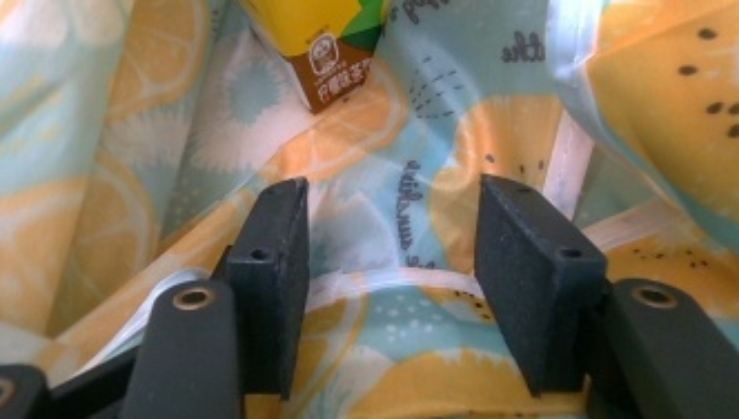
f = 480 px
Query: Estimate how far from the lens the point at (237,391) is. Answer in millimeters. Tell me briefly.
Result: The point at (237,391) lies at roughly 53 mm from the camera.
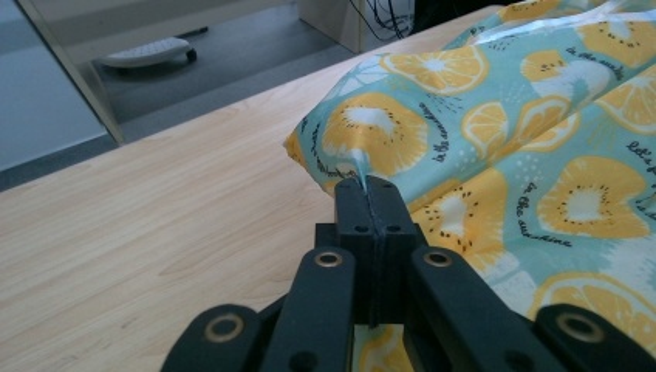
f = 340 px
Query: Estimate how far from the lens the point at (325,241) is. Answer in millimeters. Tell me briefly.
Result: The point at (325,241) lies at roughly 90 mm from the camera.
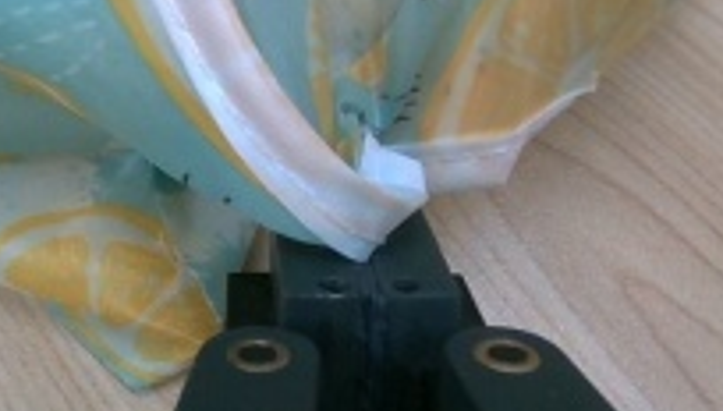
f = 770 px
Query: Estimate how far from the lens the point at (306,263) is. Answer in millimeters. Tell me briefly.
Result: The point at (306,263) lies at roughly 85 mm from the camera.
